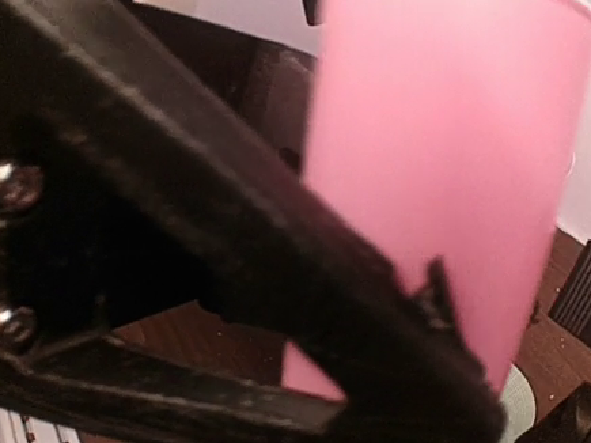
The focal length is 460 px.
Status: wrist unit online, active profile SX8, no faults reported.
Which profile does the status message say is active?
SX8
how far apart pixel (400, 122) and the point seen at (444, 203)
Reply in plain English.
The Euclidean distance from pixel (400, 122) to the point seen at (444, 203) measures 9 mm.
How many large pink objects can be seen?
There is one large pink object.
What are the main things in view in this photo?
A black gripper, a pink cylindrical object, a brown surface
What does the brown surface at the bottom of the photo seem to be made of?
It seems to be made of wood.
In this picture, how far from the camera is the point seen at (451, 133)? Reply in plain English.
The z-distance from the camera to the point seen at (451, 133) is 41 mm.
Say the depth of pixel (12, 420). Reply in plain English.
The photo places pixel (12, 420) at a depth of 341 mm.
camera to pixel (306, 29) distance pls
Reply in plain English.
The depth of pixel (306, 29) is 764 mm.
